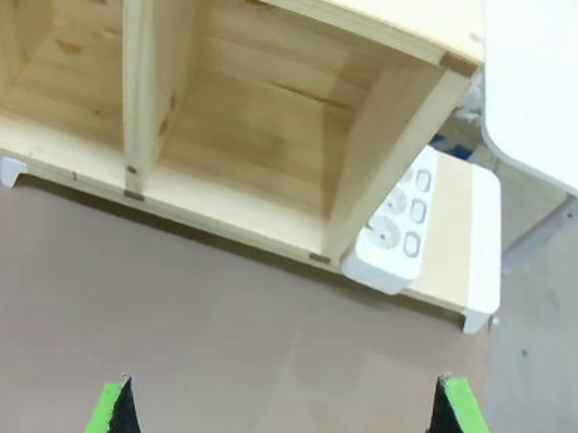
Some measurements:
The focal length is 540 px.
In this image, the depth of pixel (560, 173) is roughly 31.6 in.
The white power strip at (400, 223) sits 21.0 in from the camera.
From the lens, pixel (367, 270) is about 20.1 in away.
